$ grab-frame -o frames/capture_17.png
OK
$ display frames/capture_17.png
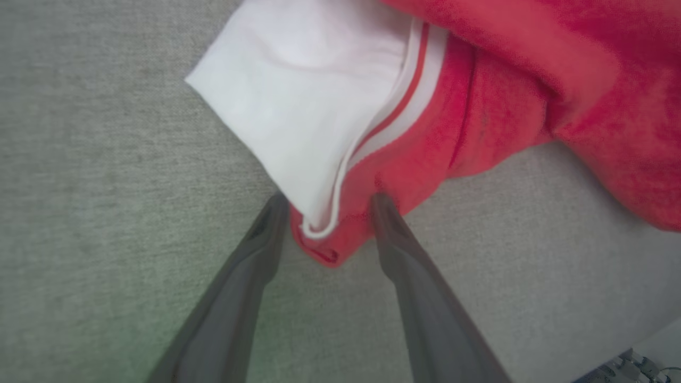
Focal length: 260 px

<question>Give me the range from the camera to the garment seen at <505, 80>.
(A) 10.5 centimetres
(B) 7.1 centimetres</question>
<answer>A</answer>
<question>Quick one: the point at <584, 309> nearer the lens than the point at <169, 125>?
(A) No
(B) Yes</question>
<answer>A</answer>
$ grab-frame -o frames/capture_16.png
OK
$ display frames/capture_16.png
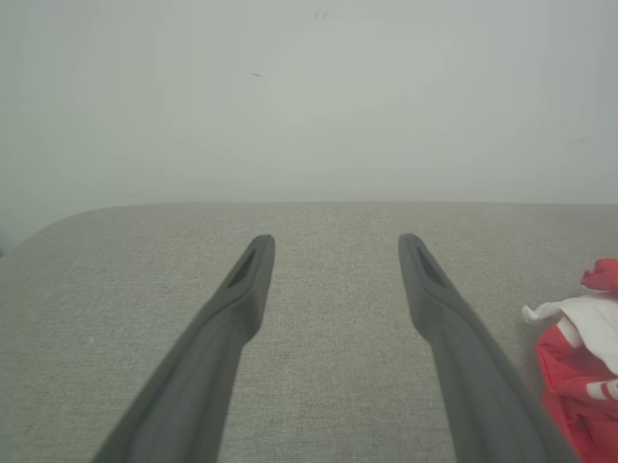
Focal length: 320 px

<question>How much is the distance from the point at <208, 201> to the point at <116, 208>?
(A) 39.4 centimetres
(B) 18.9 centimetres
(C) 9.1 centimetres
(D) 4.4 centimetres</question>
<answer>B</answer>
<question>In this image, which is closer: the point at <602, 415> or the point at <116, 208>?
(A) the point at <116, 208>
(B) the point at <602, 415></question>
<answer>B</answer>
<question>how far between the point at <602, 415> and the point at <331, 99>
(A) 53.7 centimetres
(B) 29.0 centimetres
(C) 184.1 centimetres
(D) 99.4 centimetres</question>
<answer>A</answer>
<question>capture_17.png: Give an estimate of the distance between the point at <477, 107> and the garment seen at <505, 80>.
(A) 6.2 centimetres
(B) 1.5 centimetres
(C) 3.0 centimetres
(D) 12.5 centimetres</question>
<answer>B</answer>
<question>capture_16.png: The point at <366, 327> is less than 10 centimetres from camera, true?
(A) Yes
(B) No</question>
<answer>B</answer>
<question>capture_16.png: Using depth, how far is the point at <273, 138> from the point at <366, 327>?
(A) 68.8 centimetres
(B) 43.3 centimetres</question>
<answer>B</answer>
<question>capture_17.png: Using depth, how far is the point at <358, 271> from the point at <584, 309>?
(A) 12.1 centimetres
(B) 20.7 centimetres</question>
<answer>A</answer>
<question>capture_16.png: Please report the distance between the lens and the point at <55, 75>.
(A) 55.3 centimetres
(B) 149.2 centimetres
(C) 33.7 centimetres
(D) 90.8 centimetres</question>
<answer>A</answer>
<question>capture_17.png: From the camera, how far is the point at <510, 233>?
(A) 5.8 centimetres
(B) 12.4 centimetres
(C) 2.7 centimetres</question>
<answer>B</answer>
